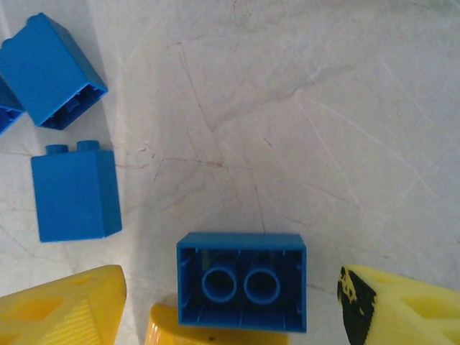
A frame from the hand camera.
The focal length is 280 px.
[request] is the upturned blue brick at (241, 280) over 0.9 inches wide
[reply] Yep.
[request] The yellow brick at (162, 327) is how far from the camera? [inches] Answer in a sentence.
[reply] As far as I can tell, the yellow brick at (162, 327) is 4.6 inches from the camera.
